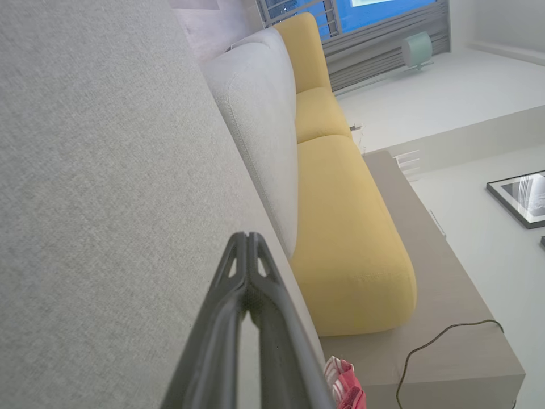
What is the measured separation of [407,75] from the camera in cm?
302.1

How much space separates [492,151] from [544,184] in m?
0.392

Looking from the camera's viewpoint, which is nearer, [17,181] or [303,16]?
[17,181]

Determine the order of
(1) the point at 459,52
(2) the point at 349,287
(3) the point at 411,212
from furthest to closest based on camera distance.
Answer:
1. (1) the point at 459,52
2. (3) the point at 411,212
3. (2) the point at 349,287

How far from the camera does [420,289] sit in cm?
108.3

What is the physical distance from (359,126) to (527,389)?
1.912m

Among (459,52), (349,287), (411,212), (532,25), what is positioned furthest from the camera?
(459,52)

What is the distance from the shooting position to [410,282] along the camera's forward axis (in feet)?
2.821

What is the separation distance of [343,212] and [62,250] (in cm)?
98.5

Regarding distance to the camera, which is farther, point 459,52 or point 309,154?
point 459,52

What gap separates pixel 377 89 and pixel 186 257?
10.555 ft

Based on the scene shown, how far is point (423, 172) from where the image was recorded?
199.4 centimetres

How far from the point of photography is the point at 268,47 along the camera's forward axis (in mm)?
1392

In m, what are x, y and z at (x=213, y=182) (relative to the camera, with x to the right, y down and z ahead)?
(-0.066, -0.024, 0.304)

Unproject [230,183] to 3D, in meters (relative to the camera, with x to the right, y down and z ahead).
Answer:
(-0.054, -0.027, 0.356)

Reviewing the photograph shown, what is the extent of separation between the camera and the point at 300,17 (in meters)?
2.345

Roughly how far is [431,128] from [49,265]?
7.317ft

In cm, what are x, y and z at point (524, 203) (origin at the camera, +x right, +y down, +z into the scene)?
(130.4, -0.8, 152.2)

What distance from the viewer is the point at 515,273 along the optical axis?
1269mm

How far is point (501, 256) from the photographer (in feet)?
4.426

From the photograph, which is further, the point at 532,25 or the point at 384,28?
the point at 384,28

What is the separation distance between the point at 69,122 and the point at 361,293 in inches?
33.69

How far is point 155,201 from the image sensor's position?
206mm
